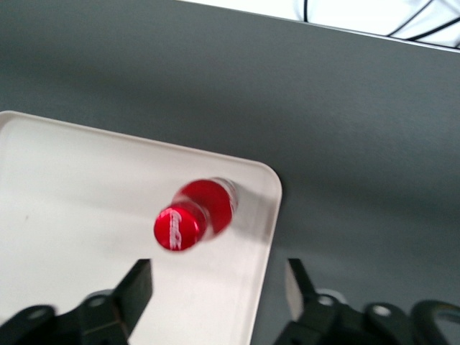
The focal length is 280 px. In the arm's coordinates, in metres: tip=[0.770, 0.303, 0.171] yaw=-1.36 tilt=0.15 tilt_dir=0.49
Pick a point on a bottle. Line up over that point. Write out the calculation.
Bottle: pixel (202, 208)
Going straight down, the gripper lands at: (232, 219)
Offset right in the picture ≈ -0.016 m
Offset up in the picture ≈ 0.028 m
Picture right, in the arm's axes = (cos(yaw), sin(yaw)) = (cos(-1.36), sin(-1.36)) = (0.209, -0.978)
Picture up, in the arm's axes = (-sin(yaw), cos(yaw)) = (0.978, 0.209)
Move = offset right · picture right + offset up · picture up = -0.016 · (0.209, -0.978) + 0.028 · (0.978, 0.209) = (0.024, 0.021) m
New position = tip + move = (0.770, 0.303) + (0.024, 0.021) = (0.794, 0.324) m
Distance to move = √(0.024² + 0.021²) = 0.032 m
Lined up before moving (within 0.02 m)? 0.032 ≥ 0.02, so no
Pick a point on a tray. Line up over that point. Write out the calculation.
Tray: pixel (85, 190)
Going straight down, the gripper lands at: (232, 219)
Offset right in the picture ≈ -0.185 m
Offset up in the picture ≈ 0.039 m
Picture right, in the arm's axes = (cos(yaw), sin(yaw)) = (cos(-1.36), sin(-1.36)) = (0.209, -0.978)
Picture up, in the arm's axes = (-sin(yaw), cos(yaw)) = (0.978, 0.209)
Move = offset right · picture right + offset up · picture up = -0.185 · (0.209, -0.978) + 0.039 · (0.978, 0.209) = (-0.001, 0.189) m
New position = tip + move = (0.770, 0.303) + (-0.001, 0.189) = (0.769, 0.492) m
Distance to move = √((-0.001)² + 0.189²) = 0.189 m
Lined up before moving (within 0.02 m)? 0.189 ≥ 0.02, so no
